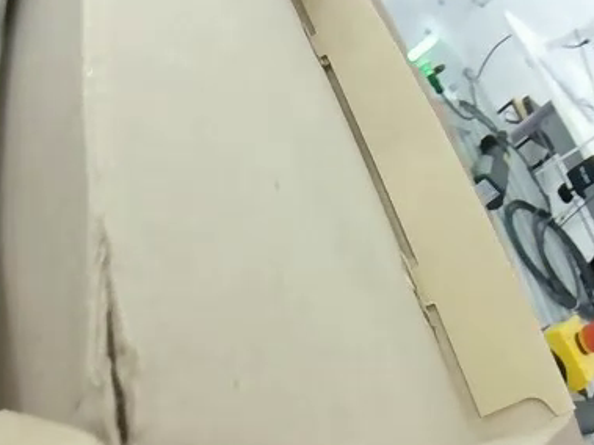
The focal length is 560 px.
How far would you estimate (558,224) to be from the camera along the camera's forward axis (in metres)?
0.872

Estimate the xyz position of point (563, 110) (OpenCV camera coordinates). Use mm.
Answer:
(503, -227, 992)

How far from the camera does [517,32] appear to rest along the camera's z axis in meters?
1.136

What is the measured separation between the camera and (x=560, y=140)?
980 millimetres

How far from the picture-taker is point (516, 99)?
1.078 m

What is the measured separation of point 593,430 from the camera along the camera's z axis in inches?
21.71

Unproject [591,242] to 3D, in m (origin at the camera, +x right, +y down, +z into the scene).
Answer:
(0.502, 0.022, 0.879)

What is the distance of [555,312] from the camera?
0.714 m

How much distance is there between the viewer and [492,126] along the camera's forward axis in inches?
37.08

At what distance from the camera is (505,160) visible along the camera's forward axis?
818mm

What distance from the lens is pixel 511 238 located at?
0.748 metres
